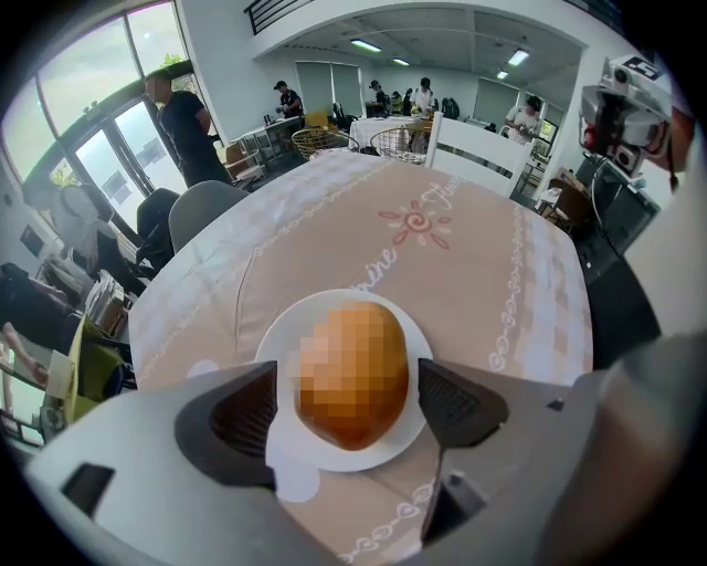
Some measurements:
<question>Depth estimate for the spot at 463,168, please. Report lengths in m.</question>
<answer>The distance from the camera to the spot at 463,168 is 0.510 m.</answer>
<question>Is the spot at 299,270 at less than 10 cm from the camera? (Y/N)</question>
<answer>N.</answer>
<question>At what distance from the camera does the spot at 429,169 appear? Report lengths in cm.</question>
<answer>The range from the camera to the spot at 429,169 is 34.4 cm.</answer>
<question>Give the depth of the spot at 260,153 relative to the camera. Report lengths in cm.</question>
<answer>The camera is separated from the spot at 260,153 by 224.8 cm.</answer>
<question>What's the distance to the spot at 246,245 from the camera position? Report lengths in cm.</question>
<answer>Seen from the camera, the spot at 246,245 lies at a depth of 23.6 cm.</answer>
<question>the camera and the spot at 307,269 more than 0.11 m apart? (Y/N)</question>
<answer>Y.</answer>
